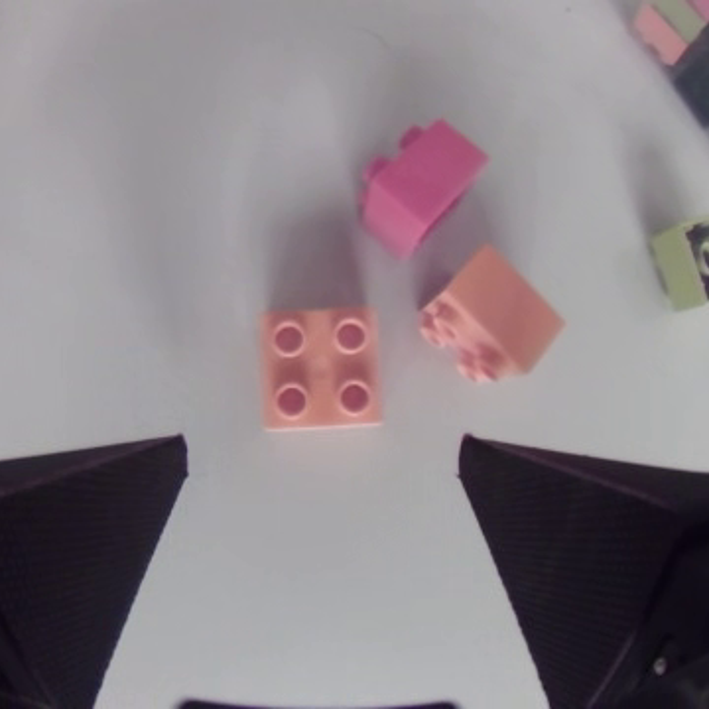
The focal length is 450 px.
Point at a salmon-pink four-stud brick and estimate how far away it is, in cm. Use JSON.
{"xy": [318, 343], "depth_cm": 11.6}
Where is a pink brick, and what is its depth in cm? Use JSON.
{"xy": [418, 184], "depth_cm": 11.2}
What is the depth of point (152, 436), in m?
0.131
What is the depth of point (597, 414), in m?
0.136
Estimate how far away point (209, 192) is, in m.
0.143
